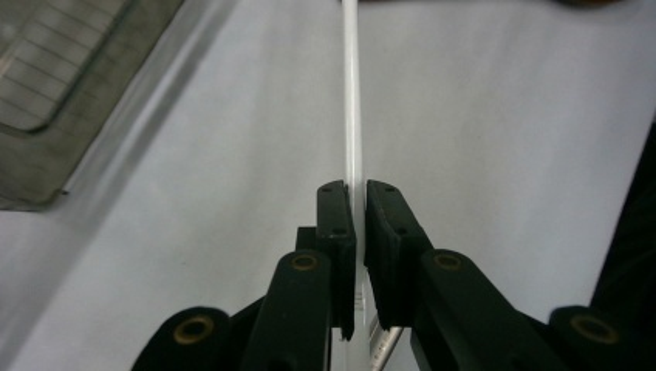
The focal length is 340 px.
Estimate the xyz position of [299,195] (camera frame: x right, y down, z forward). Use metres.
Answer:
(-0.014, 0.005, 0.168)

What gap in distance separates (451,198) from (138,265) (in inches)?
6.18

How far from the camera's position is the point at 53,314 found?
0.496 ft

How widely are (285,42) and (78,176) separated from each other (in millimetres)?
122

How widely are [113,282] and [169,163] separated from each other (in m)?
0.061

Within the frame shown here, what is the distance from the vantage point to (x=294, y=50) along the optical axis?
0.581 ft

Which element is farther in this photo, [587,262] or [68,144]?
[587,262]

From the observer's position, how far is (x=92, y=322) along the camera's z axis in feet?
0.499

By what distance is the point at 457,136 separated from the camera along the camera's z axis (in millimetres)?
179

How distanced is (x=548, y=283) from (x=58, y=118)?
23.9 centimetres

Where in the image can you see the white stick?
(353,116)

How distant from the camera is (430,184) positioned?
17.4 cm

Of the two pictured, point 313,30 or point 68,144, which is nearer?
point 68,144

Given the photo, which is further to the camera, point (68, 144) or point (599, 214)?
point (599, 214)

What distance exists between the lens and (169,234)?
160 mm

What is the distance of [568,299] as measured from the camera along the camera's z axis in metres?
0.172

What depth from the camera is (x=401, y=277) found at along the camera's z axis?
7.2 cm

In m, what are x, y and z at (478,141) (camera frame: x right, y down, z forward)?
(0.081, -0.024, 0.180)
